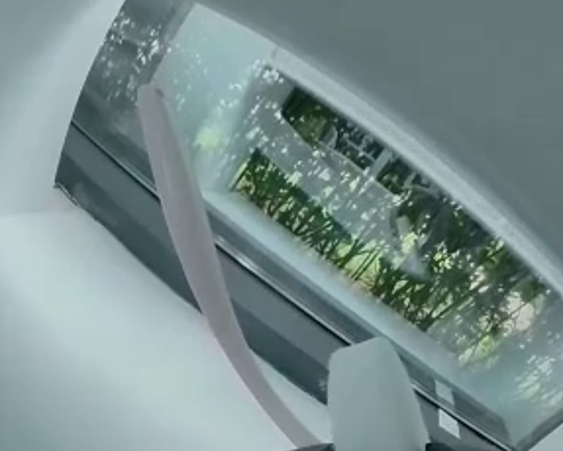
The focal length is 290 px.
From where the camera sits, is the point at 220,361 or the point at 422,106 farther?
the point at 220,361

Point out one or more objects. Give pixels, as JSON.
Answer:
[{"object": "white ledge", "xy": [18, 295]}]

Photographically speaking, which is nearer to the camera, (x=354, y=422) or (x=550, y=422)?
(x=354, y=422)

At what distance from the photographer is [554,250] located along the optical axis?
144mm

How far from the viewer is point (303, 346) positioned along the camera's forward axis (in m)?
0.327

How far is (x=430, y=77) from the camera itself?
0.174 meters

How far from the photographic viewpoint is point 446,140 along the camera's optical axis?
170mm

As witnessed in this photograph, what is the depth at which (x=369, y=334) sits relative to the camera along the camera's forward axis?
0.417 meters

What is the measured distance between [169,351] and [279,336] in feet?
0.387

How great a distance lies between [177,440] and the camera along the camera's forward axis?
0.216 meters

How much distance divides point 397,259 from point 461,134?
347mm

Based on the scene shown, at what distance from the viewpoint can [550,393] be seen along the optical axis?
33.0 cm

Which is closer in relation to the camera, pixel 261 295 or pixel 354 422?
pixel 354 422

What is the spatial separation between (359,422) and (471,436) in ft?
1.322

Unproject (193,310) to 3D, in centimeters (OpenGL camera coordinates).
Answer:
(-10.8, -9.7, -35.9)

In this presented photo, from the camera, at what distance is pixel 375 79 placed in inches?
7.34

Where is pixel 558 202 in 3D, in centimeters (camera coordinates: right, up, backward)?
(17.5, 2.7, -14.3)

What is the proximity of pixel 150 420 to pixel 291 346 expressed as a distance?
0.165 meters
